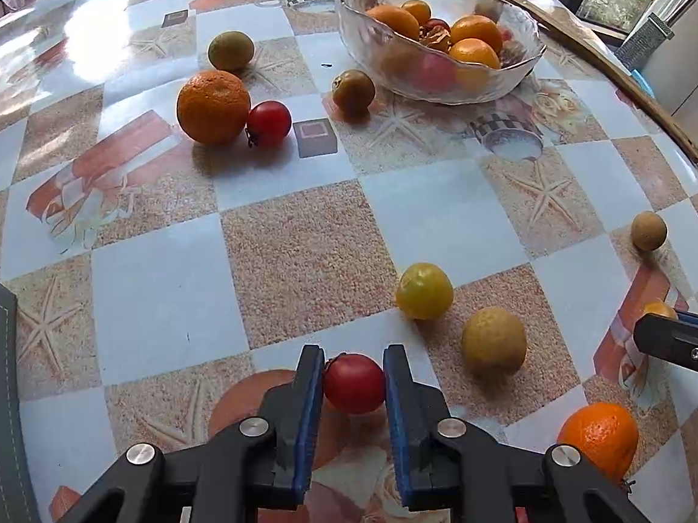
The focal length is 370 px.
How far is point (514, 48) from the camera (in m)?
0.203
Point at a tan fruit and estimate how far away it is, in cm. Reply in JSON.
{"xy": [230, 49], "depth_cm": 18.2}
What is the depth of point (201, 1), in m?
0.233
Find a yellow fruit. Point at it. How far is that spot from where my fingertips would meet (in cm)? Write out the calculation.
Where the fingertips would meet: pixel (353, 357), depth: about 13.1 cm
Yellow fruit: pixel (426, 293), depth: about 13.6 cm
Forward = object depth - fingertip depth = 13.6 - 13.1 = 0.5 cm
Right of the fingertips: about 2.7 cm
Down from the fingertips: about -2.3 cm
Straight-line distance = sqrt(forward^2 + right^2 + down^2) = sqrt(0.5^2 + 2.7^2 + (-2.3)^2) = 3.6 cm
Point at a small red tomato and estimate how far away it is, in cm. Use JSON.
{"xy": [352, 377], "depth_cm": 10.9}
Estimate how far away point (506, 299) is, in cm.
15.7
